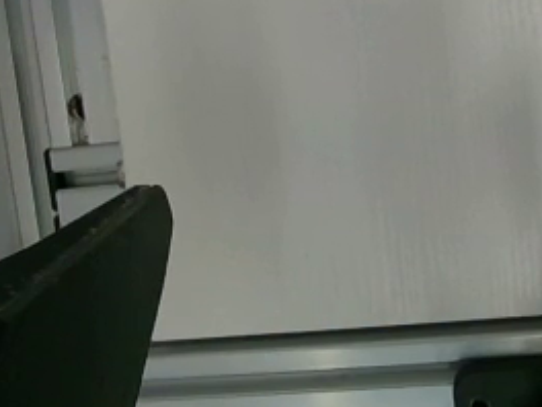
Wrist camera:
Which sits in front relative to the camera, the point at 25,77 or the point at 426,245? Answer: point at 426,245
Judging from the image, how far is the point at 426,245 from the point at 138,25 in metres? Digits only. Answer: 0.148
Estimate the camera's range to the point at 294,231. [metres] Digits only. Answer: 0.335
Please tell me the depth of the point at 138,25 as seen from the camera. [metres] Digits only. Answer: 0.334
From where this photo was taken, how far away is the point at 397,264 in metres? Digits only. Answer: 0.328
